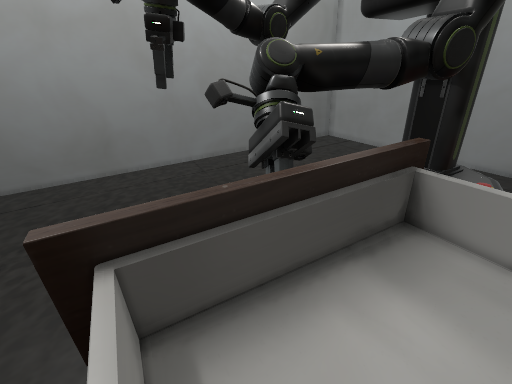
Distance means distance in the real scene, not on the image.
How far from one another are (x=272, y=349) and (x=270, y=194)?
125 mm

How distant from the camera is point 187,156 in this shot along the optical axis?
1.939 meters

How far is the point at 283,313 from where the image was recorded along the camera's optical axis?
222 millimetres

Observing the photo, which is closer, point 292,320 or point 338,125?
point 292,320

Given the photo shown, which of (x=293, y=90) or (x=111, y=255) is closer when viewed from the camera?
(x=111, y=255)

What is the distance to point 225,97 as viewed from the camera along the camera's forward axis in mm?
312

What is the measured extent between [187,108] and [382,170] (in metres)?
1.743

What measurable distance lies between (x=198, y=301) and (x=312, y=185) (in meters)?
0.153

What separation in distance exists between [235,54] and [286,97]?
1771 mm

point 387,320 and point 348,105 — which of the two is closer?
point 387,320

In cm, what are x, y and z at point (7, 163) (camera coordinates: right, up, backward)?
(-143.1, 16.4, -145.1)

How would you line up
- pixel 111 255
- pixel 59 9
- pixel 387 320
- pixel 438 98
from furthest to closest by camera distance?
pixel 59 9 → pixel 438 98 → pixel 387 320 → pixel 111 255

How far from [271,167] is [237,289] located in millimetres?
165

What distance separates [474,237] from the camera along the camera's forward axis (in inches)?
10.90

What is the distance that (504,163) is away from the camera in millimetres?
1413

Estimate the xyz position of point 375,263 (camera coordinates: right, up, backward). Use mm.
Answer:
(130, -78, -274)

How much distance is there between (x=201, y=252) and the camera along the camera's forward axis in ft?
0.672

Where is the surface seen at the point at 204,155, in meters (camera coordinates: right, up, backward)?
(-0.409, 0.290, -2.002)

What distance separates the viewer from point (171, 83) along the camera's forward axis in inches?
67.36

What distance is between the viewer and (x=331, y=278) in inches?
10.11

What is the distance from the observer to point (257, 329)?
0.685 feet

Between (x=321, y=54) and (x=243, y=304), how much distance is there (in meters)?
0.336

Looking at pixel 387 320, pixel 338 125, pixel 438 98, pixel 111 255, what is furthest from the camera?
pixel 338 125
